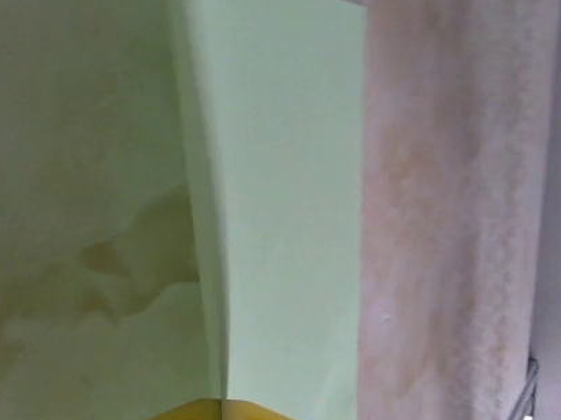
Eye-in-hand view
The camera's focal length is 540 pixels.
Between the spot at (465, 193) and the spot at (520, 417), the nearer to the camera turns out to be the spot at (465, 193).
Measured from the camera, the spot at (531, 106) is 0.52 m away.
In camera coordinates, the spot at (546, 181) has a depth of 0.69 m.
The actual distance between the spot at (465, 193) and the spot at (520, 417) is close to 0.41 m.
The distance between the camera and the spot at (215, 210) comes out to 0.15 m.
